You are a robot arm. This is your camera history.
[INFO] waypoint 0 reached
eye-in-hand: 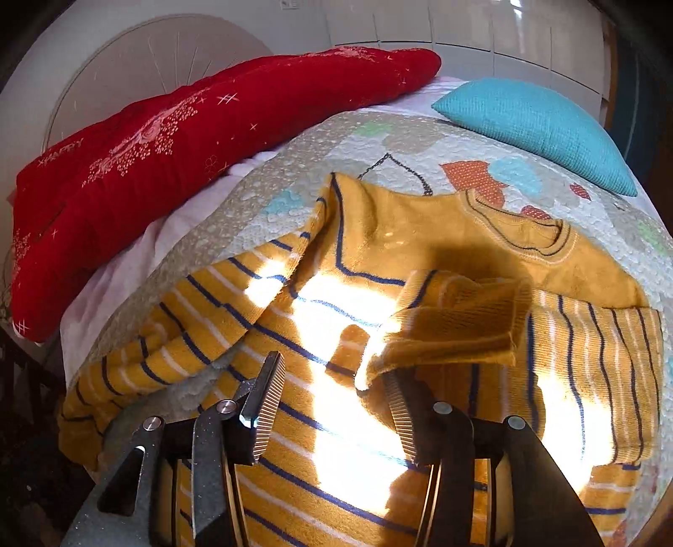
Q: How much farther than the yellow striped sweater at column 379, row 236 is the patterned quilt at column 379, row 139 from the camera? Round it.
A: 14 centimeters
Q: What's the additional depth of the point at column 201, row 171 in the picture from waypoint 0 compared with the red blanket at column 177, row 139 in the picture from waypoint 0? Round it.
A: 5 centimeters
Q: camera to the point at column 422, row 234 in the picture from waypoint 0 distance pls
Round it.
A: 24 centimeters
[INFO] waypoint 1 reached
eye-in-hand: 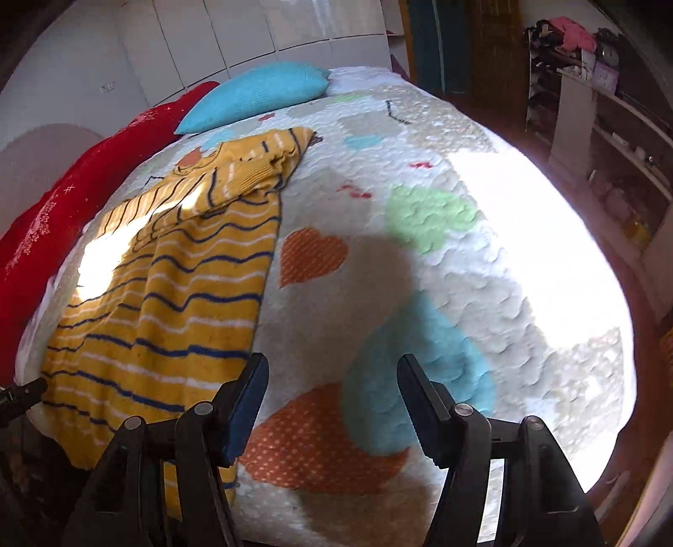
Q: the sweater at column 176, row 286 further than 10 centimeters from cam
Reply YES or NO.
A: YES
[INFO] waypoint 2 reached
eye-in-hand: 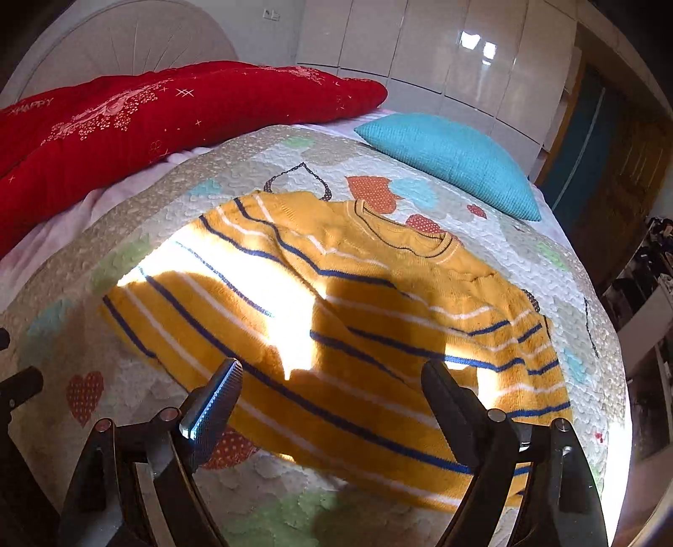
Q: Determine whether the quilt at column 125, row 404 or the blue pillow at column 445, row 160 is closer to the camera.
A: The quilt
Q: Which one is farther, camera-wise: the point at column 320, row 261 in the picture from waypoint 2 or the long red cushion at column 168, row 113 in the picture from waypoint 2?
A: The long red cushion at column 168, row 113 in the picture from waypoint 2
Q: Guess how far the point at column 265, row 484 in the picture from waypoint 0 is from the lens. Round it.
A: 13 centimeters
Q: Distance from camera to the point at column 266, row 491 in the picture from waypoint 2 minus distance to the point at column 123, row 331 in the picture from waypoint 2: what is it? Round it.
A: -3 centimeters
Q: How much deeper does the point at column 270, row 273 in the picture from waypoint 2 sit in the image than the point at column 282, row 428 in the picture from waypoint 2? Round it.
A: 6 centimeters
